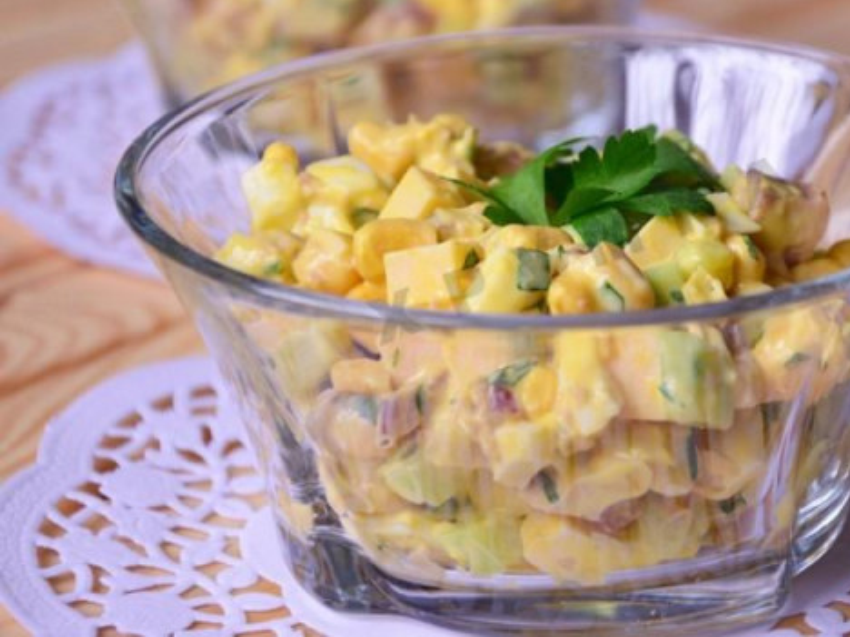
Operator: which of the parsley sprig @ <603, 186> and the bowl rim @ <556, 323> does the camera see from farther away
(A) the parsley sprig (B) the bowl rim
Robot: (A)
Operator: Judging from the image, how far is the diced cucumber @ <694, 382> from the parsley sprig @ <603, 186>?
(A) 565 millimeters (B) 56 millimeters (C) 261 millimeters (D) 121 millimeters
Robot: (B)
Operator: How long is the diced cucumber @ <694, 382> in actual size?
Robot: 14 millimeters
